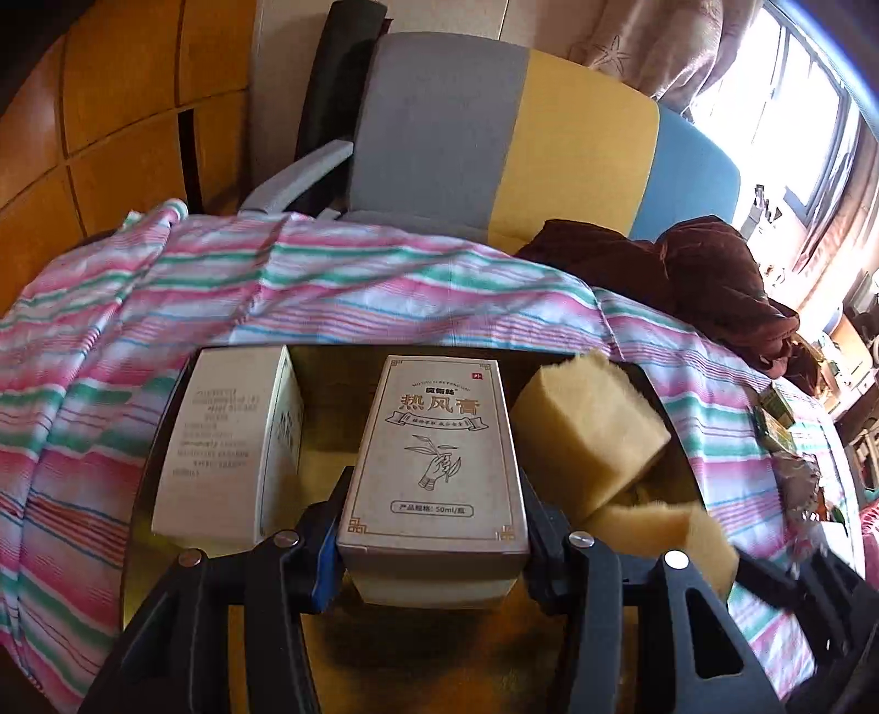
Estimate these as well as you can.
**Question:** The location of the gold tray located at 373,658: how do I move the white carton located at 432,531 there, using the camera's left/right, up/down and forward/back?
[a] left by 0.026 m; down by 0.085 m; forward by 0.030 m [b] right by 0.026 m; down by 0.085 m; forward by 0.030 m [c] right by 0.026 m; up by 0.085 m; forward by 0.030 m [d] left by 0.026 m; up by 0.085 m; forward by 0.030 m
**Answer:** [a]

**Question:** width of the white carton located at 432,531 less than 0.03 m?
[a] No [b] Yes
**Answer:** [a]

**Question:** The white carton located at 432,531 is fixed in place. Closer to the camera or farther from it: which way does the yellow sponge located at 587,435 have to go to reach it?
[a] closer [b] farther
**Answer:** [a]

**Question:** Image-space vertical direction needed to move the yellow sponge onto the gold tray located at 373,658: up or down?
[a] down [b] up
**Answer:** [a]

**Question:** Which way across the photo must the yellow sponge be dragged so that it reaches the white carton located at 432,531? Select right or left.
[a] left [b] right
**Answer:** [a]

